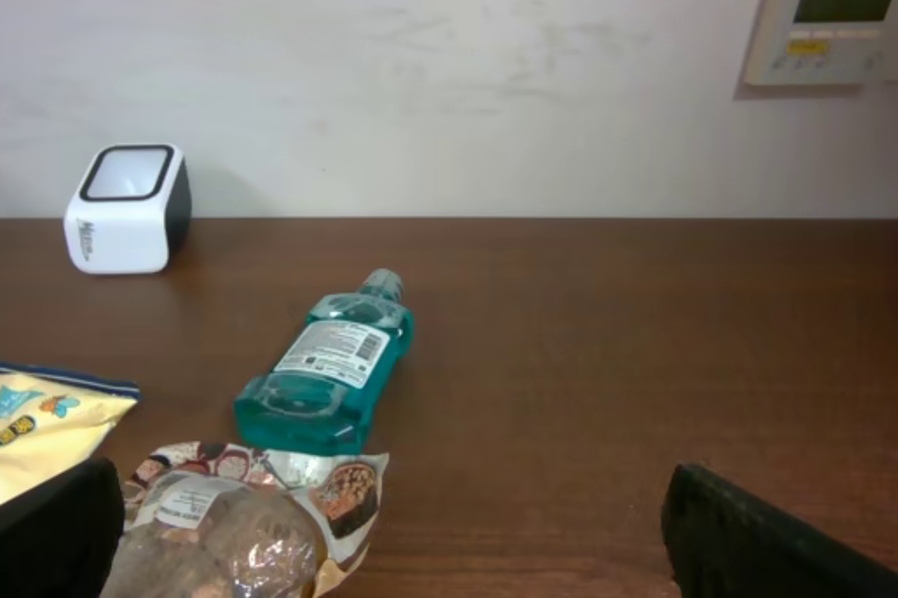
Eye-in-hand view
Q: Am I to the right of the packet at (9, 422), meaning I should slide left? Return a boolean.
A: True
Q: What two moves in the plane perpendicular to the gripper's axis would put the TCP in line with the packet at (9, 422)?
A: Left: 20.2 centimetres and down: 11.9 centimetres.
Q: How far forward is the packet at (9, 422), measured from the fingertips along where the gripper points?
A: 16.5 centimetres.
